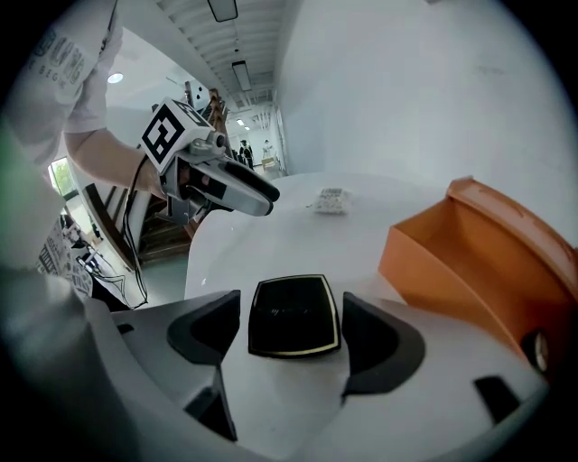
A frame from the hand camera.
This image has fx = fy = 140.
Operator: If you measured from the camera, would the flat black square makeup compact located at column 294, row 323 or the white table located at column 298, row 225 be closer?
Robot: Looks like the flat black square makeup compact.
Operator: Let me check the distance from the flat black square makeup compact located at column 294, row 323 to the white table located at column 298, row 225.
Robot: Straight line: 6.5 in.
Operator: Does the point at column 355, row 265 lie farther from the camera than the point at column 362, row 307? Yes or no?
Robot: Yes
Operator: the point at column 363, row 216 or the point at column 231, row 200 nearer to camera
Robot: The point at column 231, row 200.
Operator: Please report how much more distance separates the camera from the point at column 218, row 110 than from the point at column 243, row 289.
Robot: Close to 76.2 in.
